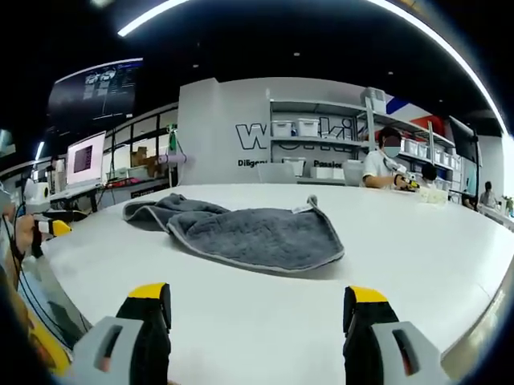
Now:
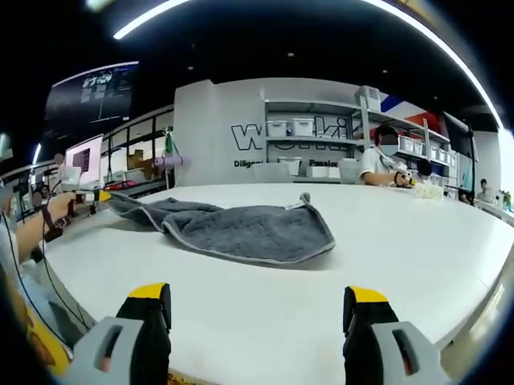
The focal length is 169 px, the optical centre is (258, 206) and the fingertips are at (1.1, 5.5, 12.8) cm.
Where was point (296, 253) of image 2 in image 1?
[304, 261]
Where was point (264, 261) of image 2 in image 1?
[271, 268]
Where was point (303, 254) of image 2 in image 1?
[311, 263]
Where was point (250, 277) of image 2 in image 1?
[256, 286]
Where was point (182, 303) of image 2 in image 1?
[183, 307]
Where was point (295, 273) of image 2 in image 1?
[302, 282]
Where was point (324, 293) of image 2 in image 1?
[332, 303]
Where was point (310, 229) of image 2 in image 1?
[318, 235]
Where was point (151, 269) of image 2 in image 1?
[152, 271]
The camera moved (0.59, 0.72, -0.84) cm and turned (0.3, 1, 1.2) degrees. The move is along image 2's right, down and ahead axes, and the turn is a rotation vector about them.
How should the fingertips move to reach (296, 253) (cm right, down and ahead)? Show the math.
Same point in image 1: (304, 261)
Lens distortion: small
With the camera's turn undone = (304, 261) rotated by (-0.3, -1, -1.2) degrees = (302, 261)
Disparity in y = 261 - 253 = 8 px, too small to triangulate
Depth: about 21.5 cm
Right of the camera: about 5.1 cm
Down from the camera: about 6.3 cm
Offset = (right, down, depth) - fingertips = (5.1, 6.3, 21.5) - (1.1, 5.5, 12.8) = (4.0, 0.8, 8.7) cm
If I closed now, would that point be between the fingertips? no
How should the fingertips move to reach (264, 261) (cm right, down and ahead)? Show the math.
Same point in image 1: (271, 268)
Lens distortion: small
With the camera's turn undone = (271, 268) rotated by (-0.3, -1, -1.2) degrees = (269, 269)
Disparity in y = 269 - 261 = 8 px, too small to triangulate
Depth: about 21.3 cm
Right of the camera: about 0.8 cm
Down from the camera: about 7.1 cm
Offset = (right, down, depth) - fingertips = (0.8, 7.1, 21.3) - (1.1, 5.5, 12.8) = (-0.3, 1.6, 8.5) cm
If I closed now, would that point be between the fingertips? no
